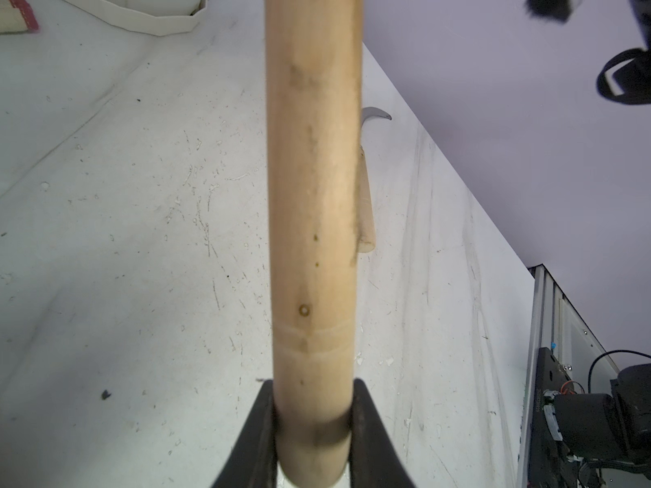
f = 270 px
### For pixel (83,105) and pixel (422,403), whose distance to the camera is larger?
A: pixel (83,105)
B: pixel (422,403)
B

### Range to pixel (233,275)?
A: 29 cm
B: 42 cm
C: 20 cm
C

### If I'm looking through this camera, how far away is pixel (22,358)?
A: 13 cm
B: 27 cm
A

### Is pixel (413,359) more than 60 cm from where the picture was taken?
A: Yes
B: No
B

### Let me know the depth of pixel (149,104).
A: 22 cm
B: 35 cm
A

